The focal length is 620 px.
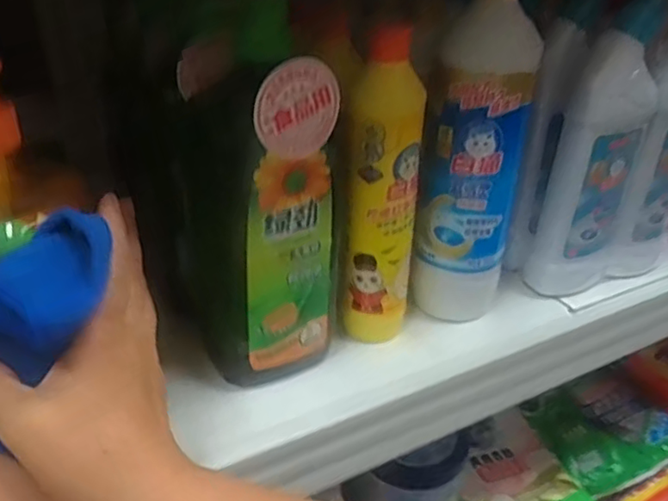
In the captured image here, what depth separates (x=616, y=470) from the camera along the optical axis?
84.9cm

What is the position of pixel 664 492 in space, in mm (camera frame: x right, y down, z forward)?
(476, 348, 898)

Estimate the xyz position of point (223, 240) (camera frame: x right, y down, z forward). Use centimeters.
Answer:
(-7.1, -0.6, 40.2)

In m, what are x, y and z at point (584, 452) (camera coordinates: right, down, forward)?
(0.336, 0.271, 0.839)

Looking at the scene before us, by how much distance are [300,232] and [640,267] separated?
364mm

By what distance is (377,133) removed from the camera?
0.41 metres

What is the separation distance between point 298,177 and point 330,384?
6.83 inches

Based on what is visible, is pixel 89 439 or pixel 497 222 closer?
pixel 89 439

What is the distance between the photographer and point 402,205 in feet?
1.44

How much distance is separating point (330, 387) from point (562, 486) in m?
0.46

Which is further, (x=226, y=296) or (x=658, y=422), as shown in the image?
(x=658, y=422)

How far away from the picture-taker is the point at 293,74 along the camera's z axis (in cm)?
35.3

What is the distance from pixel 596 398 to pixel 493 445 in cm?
21.3

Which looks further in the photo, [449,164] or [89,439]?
[449,164]

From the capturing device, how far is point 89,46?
75.4 cm

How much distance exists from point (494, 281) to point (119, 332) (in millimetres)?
316

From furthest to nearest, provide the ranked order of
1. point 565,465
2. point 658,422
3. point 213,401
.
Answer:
point 658,422, point 565,465, point 213,401

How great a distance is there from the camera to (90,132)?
2.559ft

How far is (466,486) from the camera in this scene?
76.1cm

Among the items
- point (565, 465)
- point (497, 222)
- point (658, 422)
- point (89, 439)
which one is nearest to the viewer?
point (89, 439)

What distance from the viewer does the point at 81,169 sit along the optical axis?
0.79 meters

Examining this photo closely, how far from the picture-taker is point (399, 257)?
1.516 ft

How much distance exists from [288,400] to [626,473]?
2.050ft
